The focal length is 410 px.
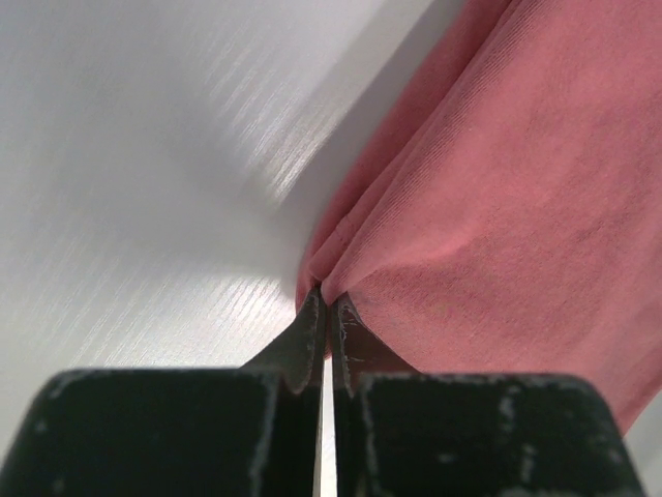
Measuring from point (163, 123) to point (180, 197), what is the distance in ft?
0.075

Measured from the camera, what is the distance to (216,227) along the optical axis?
0.441 ft

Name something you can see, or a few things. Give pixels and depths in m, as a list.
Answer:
- red hem [487, 207]: 0.147 m

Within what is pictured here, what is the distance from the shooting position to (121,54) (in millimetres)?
105

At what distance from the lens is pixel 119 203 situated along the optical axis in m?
0.121

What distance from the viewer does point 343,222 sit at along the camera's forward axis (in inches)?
5.39

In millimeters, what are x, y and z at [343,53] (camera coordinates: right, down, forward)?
(3, -60, 123)

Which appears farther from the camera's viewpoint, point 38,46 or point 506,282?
point 506,282

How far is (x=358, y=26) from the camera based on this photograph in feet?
0.395

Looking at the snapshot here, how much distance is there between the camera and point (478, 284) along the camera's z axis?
15.9 cm

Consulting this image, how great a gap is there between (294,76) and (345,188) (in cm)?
4.0

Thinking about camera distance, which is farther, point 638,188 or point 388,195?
point 638,188

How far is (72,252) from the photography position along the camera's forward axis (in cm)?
12.3

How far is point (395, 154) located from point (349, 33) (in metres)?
0.040

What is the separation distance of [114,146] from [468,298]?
0.445 feet

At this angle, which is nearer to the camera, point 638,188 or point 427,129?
point 427,129

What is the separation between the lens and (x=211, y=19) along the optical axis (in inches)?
4.25

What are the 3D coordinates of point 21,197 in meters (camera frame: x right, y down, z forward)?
(-0.089, -0.015, 0.112)
